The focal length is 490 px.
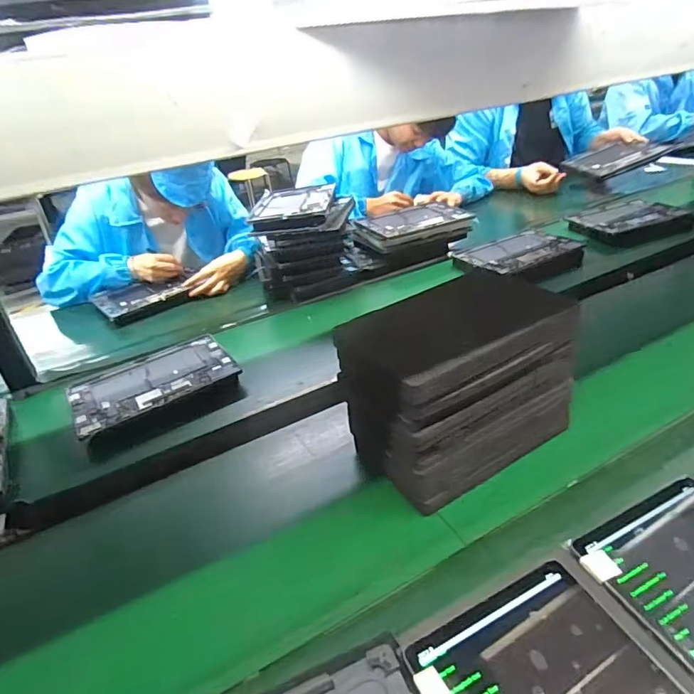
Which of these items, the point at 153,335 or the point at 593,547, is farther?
the point at 153,335

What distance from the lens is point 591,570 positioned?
0.443 meters

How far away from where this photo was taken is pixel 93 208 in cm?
123.5

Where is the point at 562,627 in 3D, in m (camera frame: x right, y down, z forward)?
(0.176, 0.229, 0.399)

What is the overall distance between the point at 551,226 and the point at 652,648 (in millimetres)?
1054

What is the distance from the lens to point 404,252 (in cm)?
114.6

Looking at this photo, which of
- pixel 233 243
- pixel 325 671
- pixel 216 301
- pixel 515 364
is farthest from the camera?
pixel 233 243

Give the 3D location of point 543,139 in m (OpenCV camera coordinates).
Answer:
(0.732, -0.775, 1.819)

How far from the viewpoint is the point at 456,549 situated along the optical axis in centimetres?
51.3

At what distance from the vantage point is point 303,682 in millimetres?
390

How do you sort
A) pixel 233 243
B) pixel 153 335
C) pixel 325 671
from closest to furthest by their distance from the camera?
pixel 325 671 < pixel 153 335 < pixel 233 243

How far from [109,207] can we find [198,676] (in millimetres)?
1103

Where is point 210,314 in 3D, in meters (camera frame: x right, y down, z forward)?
(-0.313, -0.074, 1.117)

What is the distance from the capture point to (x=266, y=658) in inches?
17.95

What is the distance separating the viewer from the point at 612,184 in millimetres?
1752

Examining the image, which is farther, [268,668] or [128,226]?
[128,226]

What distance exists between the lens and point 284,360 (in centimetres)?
89.6

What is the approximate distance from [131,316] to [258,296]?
0.943ft

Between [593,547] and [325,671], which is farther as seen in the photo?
[593,547]

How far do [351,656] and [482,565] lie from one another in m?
0.155

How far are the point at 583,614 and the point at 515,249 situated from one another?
0.863m

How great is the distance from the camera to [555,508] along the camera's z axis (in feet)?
1.763

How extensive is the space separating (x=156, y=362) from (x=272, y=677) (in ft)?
1.901
